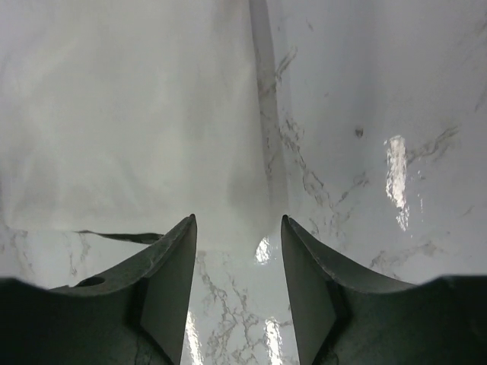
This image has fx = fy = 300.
The off-center distance of the white cloth seen at x=131, y=127 from the gripper centerline is 8 centimetres left.
The camera is separated from the white cloth seen at x=131, y=127 by 21 centimetres.
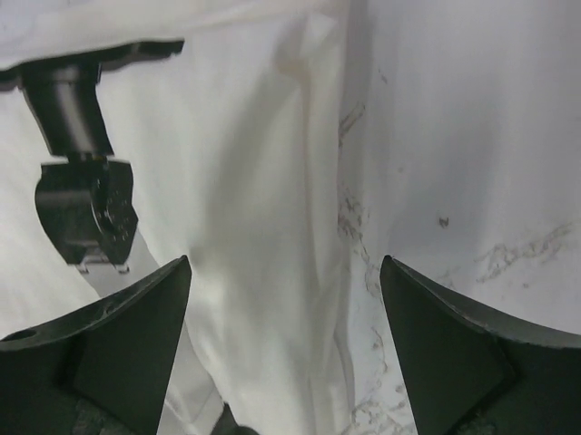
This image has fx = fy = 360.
The camera is separated from the white cloth seen at x=224, y=126 by 15 centimetres.
